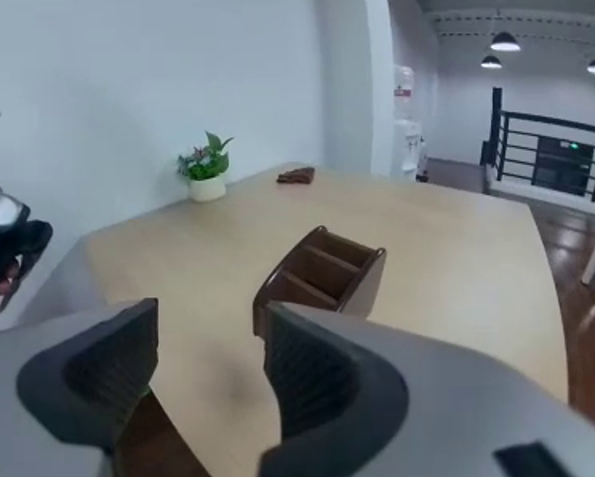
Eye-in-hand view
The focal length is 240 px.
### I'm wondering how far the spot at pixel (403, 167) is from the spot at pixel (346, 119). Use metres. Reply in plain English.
In the real scene, the spot at pixel (346, 119) and the spot at pixel (403, 167) are separated by 0.78 m, point to point.

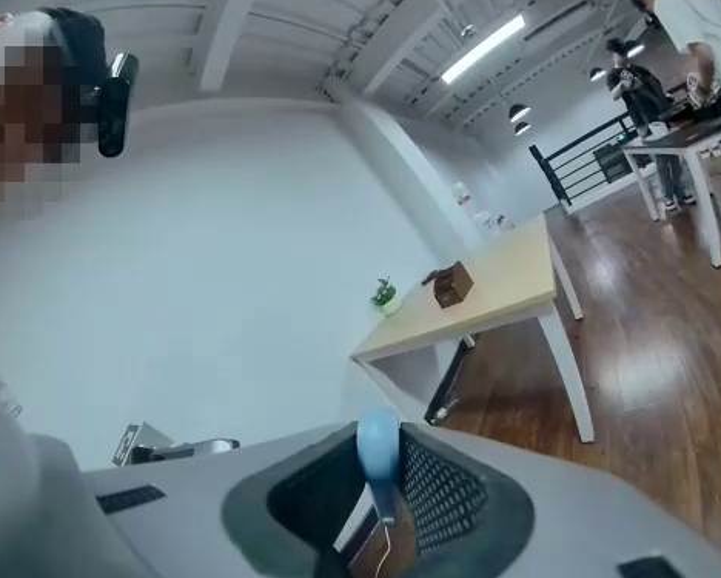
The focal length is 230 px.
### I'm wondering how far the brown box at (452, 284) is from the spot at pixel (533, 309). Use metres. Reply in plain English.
In the real scene, the spot at pixel (533, 309) and the brown box at (452, 284) are separated by 0.34 m, point to point.

